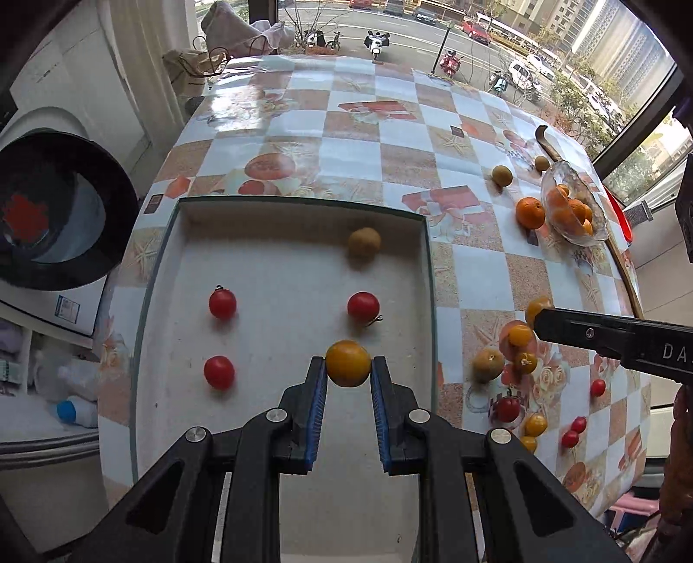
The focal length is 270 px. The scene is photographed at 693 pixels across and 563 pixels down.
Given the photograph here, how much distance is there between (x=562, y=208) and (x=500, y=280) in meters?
0.14

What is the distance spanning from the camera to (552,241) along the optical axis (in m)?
0.26

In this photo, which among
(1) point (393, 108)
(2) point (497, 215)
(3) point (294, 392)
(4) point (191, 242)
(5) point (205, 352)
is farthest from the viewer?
(1) point (393, 108)

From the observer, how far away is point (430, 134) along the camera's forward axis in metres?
0.29

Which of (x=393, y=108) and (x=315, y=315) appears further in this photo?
(x=393, y=108)

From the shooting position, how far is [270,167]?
9.52 inches

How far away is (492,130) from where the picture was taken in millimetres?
321

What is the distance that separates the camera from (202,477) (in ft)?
0.17

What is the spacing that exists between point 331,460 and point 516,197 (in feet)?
1.15

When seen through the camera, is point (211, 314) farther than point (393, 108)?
No

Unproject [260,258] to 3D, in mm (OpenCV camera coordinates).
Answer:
(-71, -30, 207)

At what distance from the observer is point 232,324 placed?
0.19 metres

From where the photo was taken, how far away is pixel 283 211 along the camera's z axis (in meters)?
0.20

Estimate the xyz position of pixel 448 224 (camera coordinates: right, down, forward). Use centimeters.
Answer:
(9.7, -7.1, 24.5)

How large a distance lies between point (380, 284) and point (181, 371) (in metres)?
0.17

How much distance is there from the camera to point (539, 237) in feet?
0.85

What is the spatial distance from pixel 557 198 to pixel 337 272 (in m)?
0.28

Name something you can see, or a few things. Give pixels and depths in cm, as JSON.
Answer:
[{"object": "yellow-orange fruit", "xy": [348, 363], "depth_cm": 11.1}, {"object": "brown fruit", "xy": [364, 243], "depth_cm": 20.1}, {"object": "white tray", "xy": [253, 400], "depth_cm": 17.1}, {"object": "red tomato", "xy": [363, 305], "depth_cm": 18.4}]
